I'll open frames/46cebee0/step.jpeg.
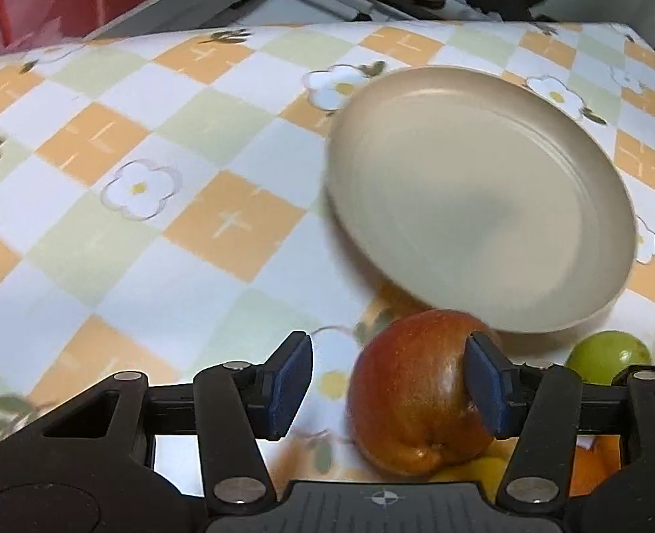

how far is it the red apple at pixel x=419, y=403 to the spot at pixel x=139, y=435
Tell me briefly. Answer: 9.3 centimeters
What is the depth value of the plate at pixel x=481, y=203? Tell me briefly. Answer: Approximately 28.7 centimeters.
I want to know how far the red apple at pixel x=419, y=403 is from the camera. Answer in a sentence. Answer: I'd estimate 15.0 centimeters.
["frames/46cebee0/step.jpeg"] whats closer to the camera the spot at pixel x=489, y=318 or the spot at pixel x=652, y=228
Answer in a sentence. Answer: It looks like the spot at pixel x=489, y=318 is nearer.
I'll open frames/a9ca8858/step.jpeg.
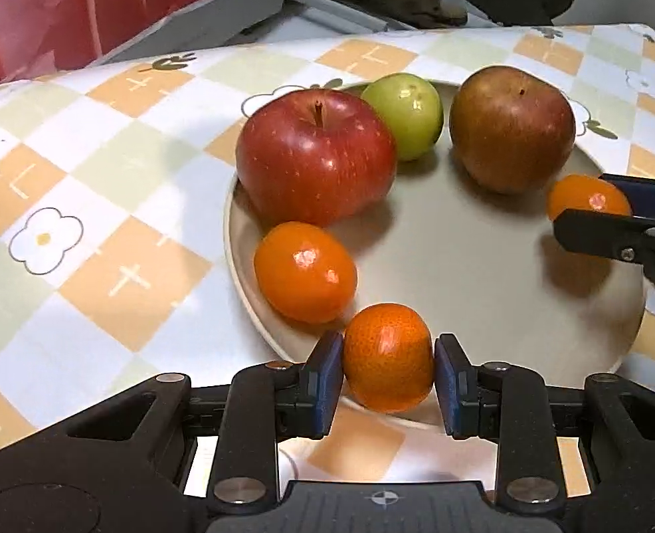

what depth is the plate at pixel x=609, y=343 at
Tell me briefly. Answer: Estimated at 18.5 centimeters.
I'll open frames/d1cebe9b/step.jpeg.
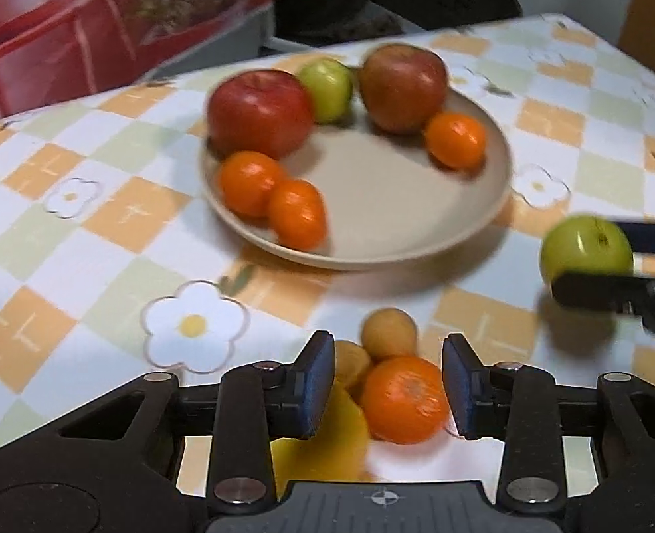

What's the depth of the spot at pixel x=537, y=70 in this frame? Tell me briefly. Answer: Maybe 41.6 centimeters.
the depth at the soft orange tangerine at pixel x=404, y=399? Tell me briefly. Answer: Maybe 19.0 centimeters.
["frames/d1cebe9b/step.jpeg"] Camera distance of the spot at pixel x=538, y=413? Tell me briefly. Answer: Roughly 8.3 centimeters from the viewpoint.
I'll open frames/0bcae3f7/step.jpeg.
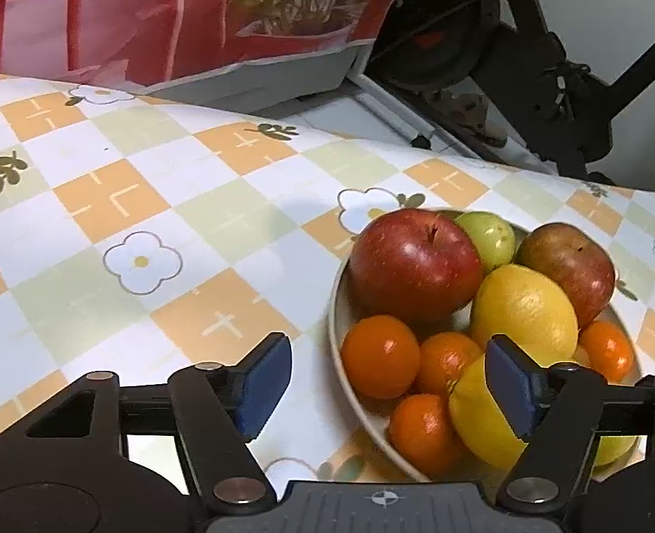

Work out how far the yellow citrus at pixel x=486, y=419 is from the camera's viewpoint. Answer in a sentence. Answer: Its depth is about 18.1 centimeters.
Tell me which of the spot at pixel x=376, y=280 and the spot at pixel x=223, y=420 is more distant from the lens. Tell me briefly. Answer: Farther: the spot at pixel x=376, y=280
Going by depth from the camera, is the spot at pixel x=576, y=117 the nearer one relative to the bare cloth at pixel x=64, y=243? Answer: No.
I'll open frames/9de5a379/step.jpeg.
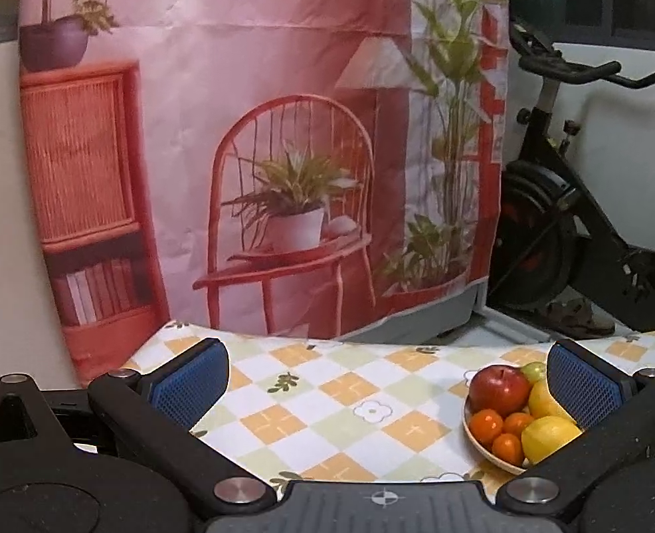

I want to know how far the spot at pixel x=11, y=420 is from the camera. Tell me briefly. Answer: 8.4 centimeters from the camera.
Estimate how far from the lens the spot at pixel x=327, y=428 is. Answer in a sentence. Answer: It's 53.0 centimeters away.
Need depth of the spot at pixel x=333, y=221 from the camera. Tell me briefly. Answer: 112.9 centimeters from the camera.
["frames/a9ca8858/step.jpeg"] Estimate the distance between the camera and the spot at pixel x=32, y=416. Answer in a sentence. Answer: I'd say 17.7 centimeters.
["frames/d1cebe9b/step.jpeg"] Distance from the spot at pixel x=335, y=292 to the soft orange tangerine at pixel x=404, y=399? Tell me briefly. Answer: Just about 8.6 centimeters.
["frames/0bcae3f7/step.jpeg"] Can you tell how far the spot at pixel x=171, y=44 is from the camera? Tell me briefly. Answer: Looks like 77.0 centimeters.
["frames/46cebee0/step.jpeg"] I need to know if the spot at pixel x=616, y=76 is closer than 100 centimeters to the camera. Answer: Yes.
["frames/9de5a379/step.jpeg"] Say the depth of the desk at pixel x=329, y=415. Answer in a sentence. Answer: It's 55.3 centimeters away.
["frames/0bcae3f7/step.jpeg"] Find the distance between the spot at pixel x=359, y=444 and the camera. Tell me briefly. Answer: Close to 22.3 centimeters.
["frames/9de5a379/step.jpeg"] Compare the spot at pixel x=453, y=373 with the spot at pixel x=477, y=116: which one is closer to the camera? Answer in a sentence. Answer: The spot at pixel x=453, y=373 sits closer.
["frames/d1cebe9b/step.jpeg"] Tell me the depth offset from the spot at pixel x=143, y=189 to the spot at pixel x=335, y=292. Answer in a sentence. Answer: That's about -5.4 centimeters.
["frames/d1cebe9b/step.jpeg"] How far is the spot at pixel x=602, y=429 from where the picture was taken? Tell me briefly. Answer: Looks like 8.2 centimeters.
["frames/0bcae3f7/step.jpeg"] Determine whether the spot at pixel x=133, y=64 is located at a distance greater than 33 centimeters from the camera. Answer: Yes.
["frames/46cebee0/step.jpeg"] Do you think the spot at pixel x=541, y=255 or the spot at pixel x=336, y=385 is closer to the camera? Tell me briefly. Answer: the spot at pixel x=336, y=385
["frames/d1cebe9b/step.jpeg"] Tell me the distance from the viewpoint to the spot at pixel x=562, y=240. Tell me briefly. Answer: Roughly 20.8 centimeters.
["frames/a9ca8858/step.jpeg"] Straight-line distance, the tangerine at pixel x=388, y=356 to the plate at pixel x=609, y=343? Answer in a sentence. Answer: The distance is about 10.8 centimeters.
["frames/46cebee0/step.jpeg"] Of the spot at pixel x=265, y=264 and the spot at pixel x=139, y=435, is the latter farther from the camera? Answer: No.
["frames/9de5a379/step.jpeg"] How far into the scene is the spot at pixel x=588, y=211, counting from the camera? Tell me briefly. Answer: Somewhere near 131.5 centimeters.
